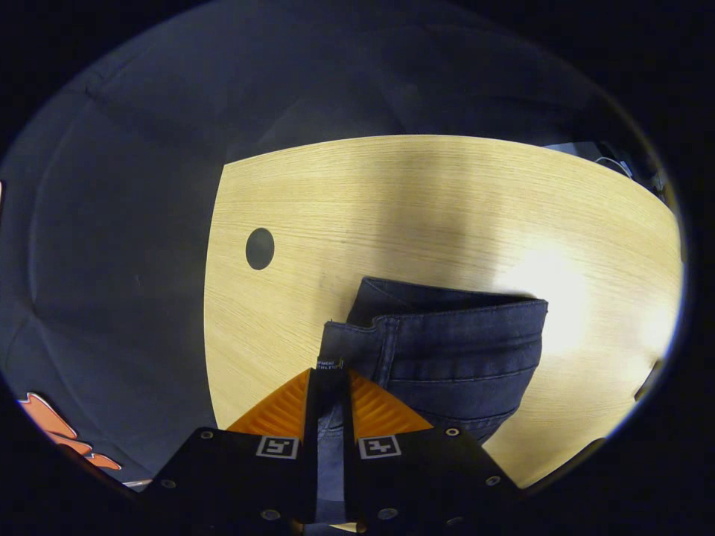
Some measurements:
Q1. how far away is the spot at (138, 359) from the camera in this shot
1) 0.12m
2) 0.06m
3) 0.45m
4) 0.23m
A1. 4) 0.23m

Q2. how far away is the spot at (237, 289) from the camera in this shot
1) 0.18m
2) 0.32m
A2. 2) 0.32m

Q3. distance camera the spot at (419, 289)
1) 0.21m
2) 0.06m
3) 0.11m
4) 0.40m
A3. 1) 0.21m

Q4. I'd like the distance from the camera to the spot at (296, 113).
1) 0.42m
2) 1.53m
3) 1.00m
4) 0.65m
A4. 1) 0.42m

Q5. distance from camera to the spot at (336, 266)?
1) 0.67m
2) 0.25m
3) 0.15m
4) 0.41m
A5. 2) 0.25m

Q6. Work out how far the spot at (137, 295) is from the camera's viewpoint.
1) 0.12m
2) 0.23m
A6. 2) 0.23m

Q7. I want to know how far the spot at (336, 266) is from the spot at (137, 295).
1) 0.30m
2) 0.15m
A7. 1) 0.30m

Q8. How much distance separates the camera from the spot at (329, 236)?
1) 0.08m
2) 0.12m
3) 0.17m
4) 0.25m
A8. 4) 0.25m

